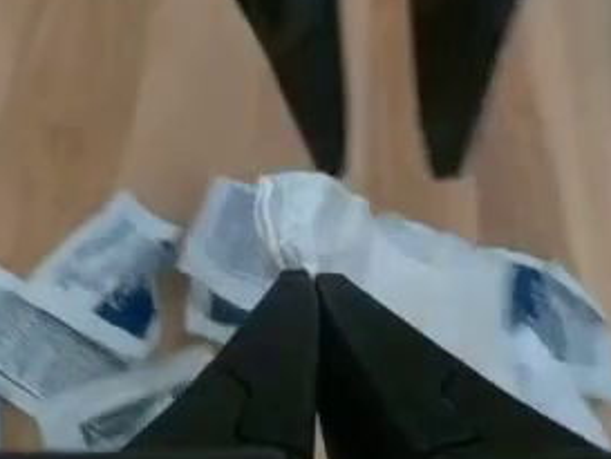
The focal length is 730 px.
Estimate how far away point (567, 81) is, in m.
0.308
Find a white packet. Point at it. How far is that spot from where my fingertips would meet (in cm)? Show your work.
Where the fingertips would meet: at (316, 300), depth ≈ 10.9 cm
White packet: at (92, 283), depth ≈ 21.7 cm
Forward = object depth − fingertip depth = 21.7 − 10.9 = 10.8 cm
Right of the fingertips ≈ -5.6 cm
Down from the fingertips ≈ 1.3 cm
Total distance = √(forward² + right² + down²) = √(10.8² + (-5.6)² + 1.3²) = 12.2 cm
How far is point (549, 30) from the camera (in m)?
0.323
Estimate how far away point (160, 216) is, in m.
0.238
